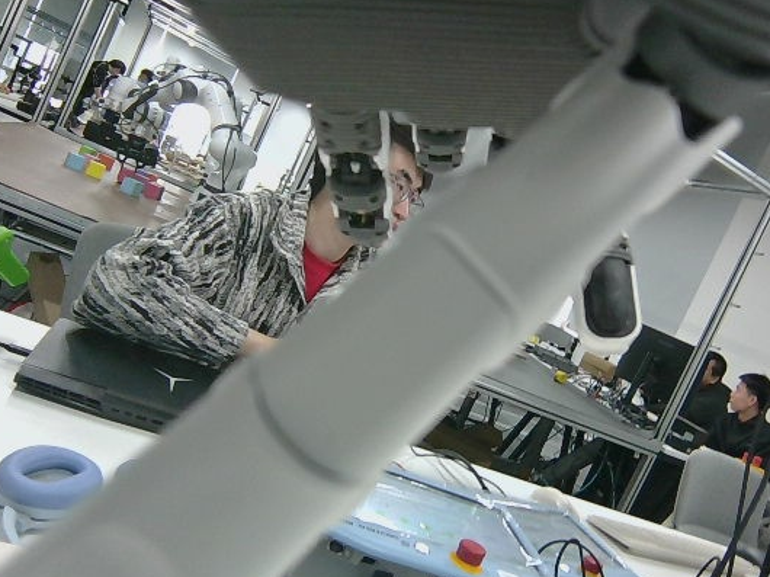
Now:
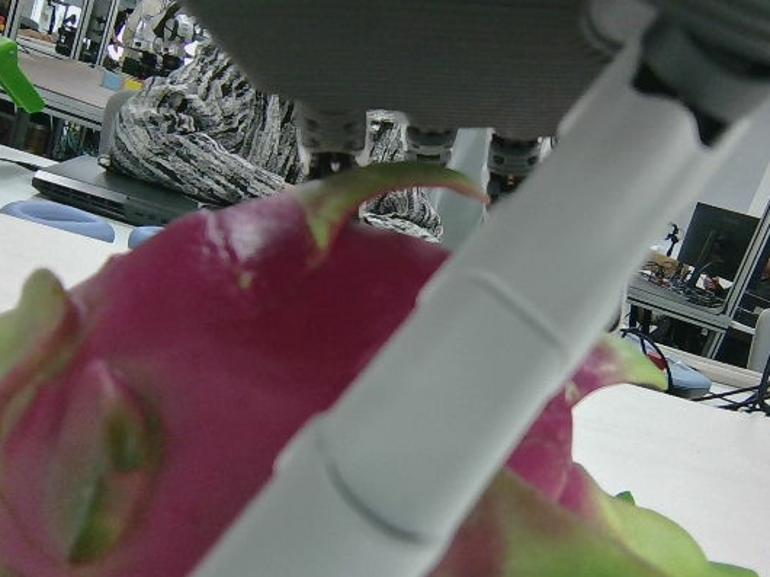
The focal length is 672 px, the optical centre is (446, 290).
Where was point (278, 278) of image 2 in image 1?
out of view
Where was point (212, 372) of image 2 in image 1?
out of view
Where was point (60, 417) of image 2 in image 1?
out of view
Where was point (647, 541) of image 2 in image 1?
out of view
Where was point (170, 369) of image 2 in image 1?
out of view
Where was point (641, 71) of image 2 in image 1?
on the gripper
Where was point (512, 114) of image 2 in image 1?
on the gripper
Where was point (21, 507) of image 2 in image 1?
out of view
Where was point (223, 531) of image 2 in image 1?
out of view
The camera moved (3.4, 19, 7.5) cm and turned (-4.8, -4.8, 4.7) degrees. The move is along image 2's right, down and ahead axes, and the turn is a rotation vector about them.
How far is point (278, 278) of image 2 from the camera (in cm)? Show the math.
In image 1: out of view, so can't triangulate
Depth by eye ≈ 9.4 cm
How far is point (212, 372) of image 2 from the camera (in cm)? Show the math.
In image 1: out of view, so can't triangulate
Depth by eye ≈ 9.1 cm
